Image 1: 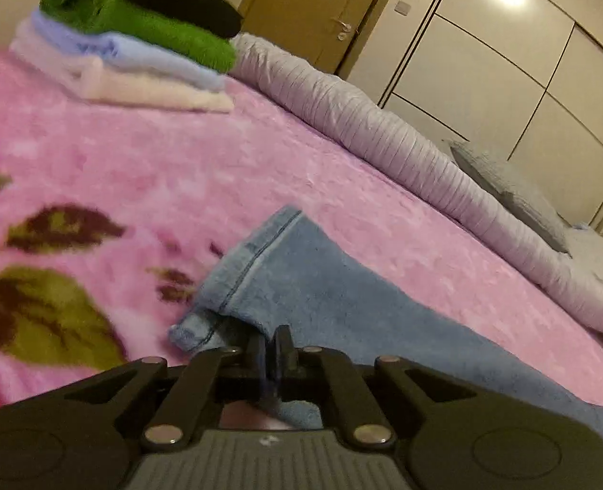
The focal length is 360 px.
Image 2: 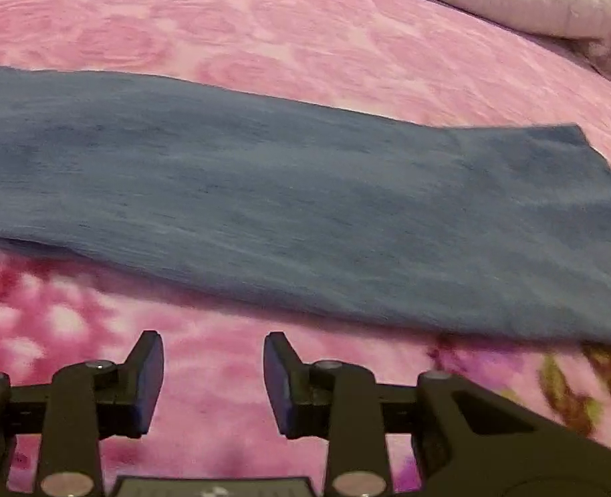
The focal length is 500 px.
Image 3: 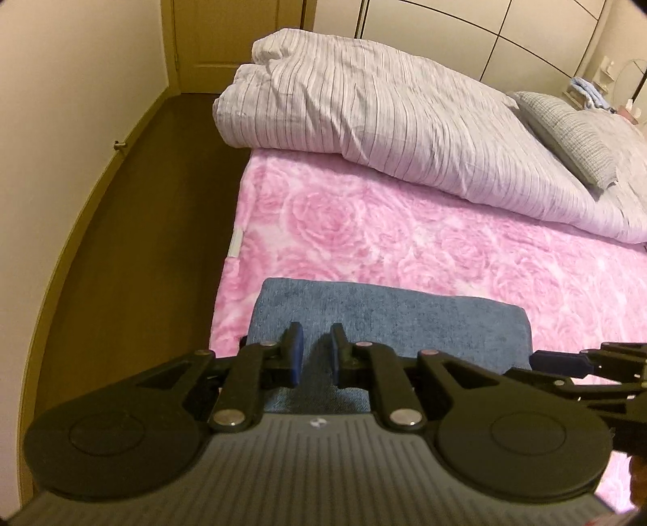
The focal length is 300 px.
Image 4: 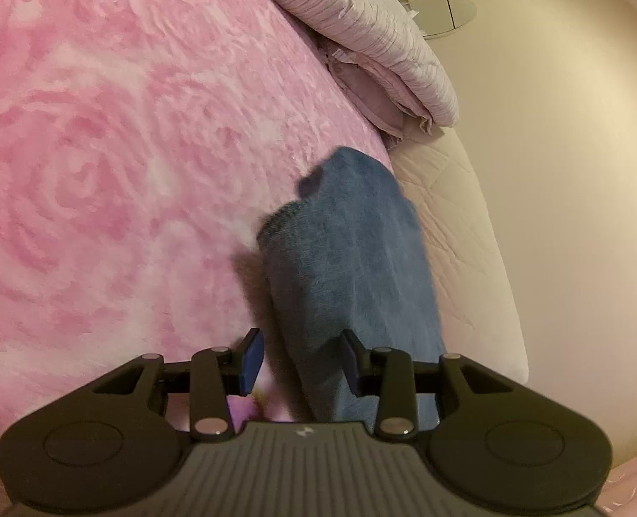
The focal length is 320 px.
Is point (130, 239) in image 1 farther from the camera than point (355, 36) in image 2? no
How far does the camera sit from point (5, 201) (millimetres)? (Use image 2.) 214 mm
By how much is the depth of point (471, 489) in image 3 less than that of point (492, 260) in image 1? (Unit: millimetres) 606 mm
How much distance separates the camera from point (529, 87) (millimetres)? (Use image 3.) 1434 mm
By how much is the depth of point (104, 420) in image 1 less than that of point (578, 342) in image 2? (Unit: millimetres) 230 mm
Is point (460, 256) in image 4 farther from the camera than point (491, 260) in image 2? yes
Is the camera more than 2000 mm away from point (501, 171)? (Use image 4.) no
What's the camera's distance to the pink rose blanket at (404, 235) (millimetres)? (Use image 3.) 489 mm
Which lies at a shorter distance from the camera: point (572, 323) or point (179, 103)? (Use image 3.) point (572, 323)
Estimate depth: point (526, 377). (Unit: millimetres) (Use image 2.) 258 mm
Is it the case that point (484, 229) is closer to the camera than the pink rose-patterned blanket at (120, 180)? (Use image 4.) no
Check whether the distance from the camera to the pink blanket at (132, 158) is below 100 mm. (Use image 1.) no
